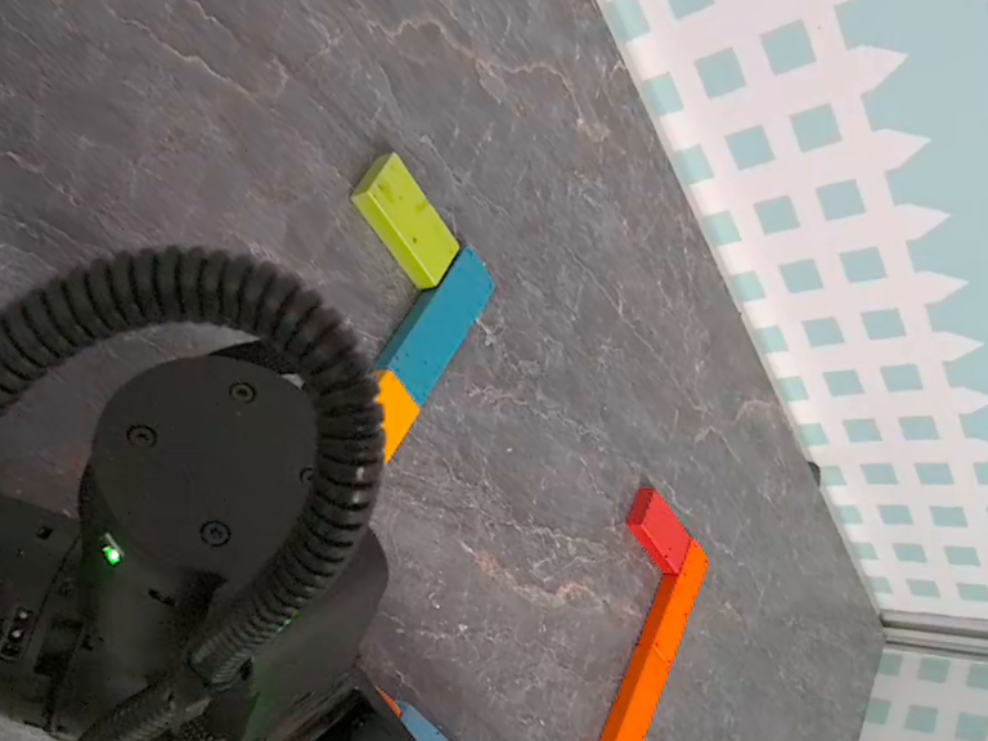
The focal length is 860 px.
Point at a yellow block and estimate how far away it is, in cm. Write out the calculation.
Location: (390, 202)
Endpoints: (369, 170), (445, 274)
Size in the image = sqrt((445 - 369)**2 + (274 - 170)**2) = 129 px
Physical size ~ 6.3 cm
Depth = focal length * physical size / size in the image = 860 * 6.3 / 129 = 42.0 cm
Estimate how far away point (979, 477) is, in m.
0.800
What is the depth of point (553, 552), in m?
0.555
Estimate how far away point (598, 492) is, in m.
0.590
